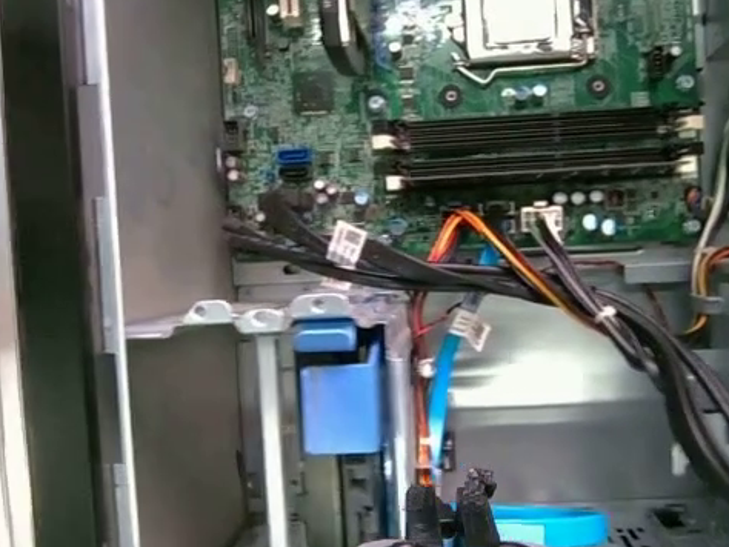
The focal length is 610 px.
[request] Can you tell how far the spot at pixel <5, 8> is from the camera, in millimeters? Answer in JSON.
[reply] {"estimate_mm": 172}
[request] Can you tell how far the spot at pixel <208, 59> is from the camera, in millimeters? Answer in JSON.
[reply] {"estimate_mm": 313}
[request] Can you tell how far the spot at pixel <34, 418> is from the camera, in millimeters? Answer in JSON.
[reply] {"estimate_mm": 174}
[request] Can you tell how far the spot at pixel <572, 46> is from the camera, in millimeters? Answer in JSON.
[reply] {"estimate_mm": 298}
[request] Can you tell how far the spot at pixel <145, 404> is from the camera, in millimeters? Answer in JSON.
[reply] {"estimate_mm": 234}
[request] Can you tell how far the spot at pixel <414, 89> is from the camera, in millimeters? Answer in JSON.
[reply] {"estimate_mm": 312}
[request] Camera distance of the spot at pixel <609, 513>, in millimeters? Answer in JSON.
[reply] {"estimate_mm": 317}
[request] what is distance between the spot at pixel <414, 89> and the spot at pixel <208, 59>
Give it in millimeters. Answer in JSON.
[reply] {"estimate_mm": 105}
